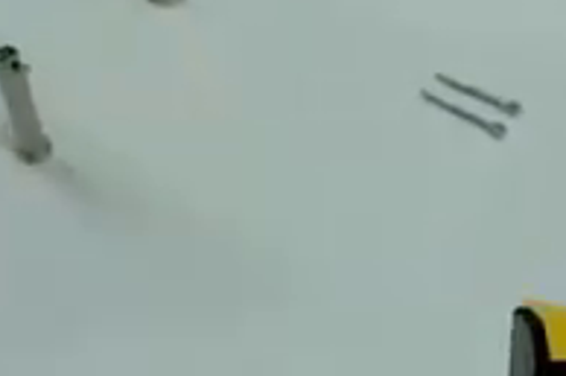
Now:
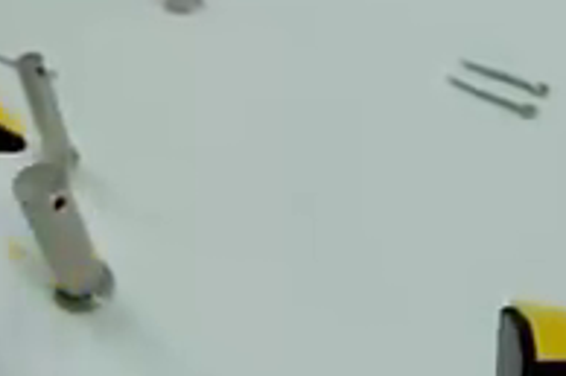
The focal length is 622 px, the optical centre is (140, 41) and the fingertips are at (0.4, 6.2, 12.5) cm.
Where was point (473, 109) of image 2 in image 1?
[446, 124]
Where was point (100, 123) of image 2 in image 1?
[78, 109]
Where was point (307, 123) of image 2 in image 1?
[280, 128]
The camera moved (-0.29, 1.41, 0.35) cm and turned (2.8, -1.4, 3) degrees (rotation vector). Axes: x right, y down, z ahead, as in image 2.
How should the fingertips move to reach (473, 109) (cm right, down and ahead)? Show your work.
Match in image 1: (446, 124)
Lens distortion: noticeable, but triangulation still works here
Corrected for the turn = (446, 124) rotated by (-2.8, 1.4, -3) degrees = (472, 139)
Shift in y = 139 − 109 = 30 px
Pixels from centre = 139 − 41 = 98 px
Depth = (focal length × move down − pixels from centre × move ahead) / shift = (622 × 1.41 − 98 × 0.35) / 30 = (877.02 − 34.3) / 30 = 842.72 / 30 = 28.1 cm
Right of the camera ≈ 16.8 cm
Down from the camera ≈ 3.4 cm
Offset = (right, down, depth) − fingertips = (16.8, 3.4, 28.1) − (0.4, 6.2, 12.5) = (16.4, -2.8, 15.6) cm
If I closed now, would that point be between the fingertips? no
